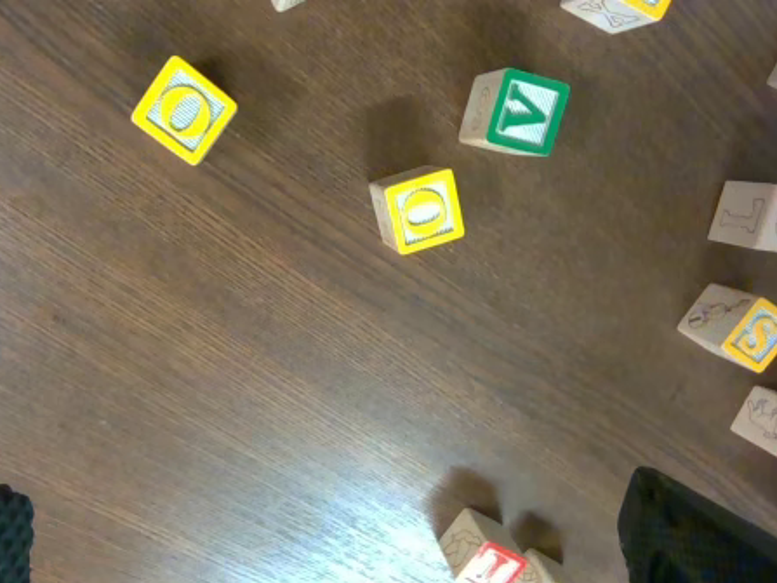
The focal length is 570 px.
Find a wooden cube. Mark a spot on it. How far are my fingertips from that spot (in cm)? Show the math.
Where the fingertips would meet: at (303, 513), depth ~ 9.5 cm
Wooden cube: at (734, 322), depth ~ 27.7 cm
Ahead = object depth - fingertip depth = 27.7 - 9.5 = 18.2 cm
Right of the fingertips ~ 21.2 cm
Down from the fingertips ~ -2.9 cm
Distance = sqrt(ahead**2 + right**2 + down**2) = sqrt(18.2**2 + 21.2**2 + (-2.9)**2) = 28.1 cm
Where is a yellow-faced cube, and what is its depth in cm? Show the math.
Location: (186, 110)
Edge pixels: (151, 86), (218, 136)
Span in pixels = sqrt((218 - 151)**2 + (136 - 86)**2) = 84 px
Physical span ~ 3.1 cm
Depth = focal length * physical span / span in pixels = 570 * 3.1 / 84 = 21.0 cm
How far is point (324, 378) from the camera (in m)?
0.291
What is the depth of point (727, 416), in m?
0.328
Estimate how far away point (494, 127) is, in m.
0.235
